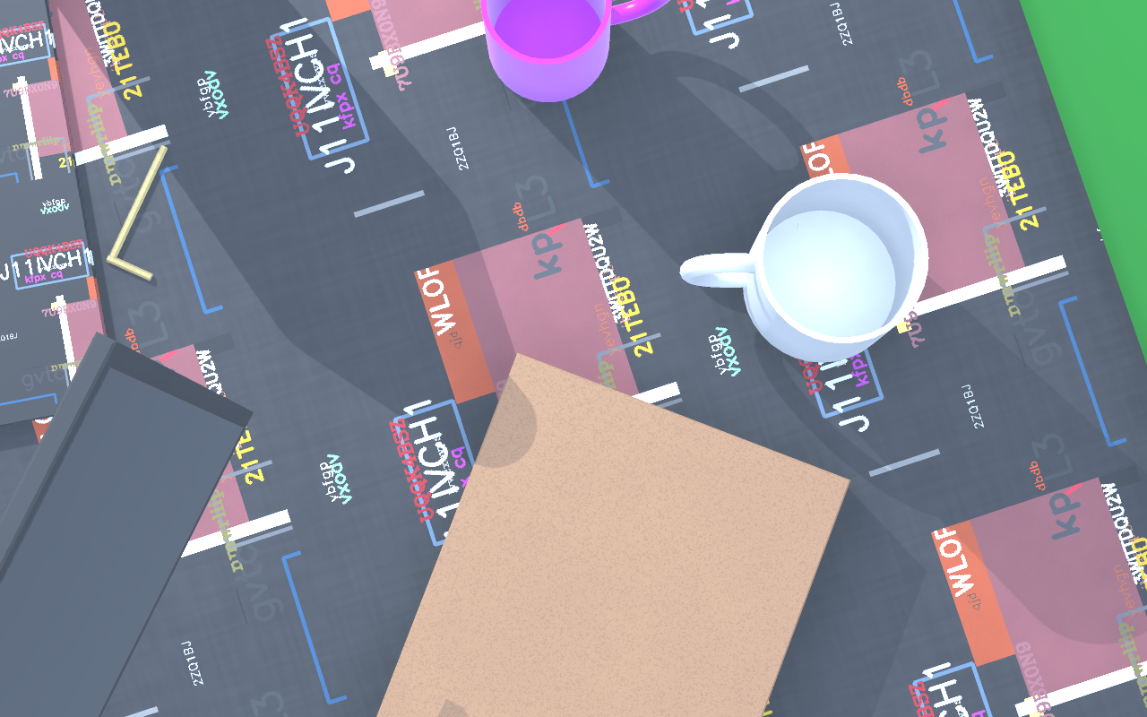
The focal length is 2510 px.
Input: How far is the spot at <978, 306> away from the mug at <826, 267>?
Output: About 0.09 m
Input: If you measured straight from the spot at <188, 7> to the hex key at <132, 217> with a ruler, what would you get?
Output: About 0.12 m
Input: What depth would a depth sensor at the camera report for the mug at <826, 267>?
Output: About 1.37 m
Input: How far away from the viewer does the hex key at <132, 217> sit?
Output: About 1.37 m
Input: dist the spot at <659, 524> to the spot at <271, 599>?
Output: About 0.22 m
